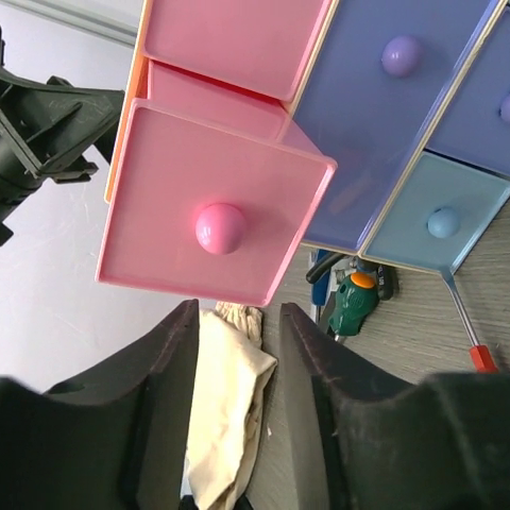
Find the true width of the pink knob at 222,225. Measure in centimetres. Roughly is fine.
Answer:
2 centimetres
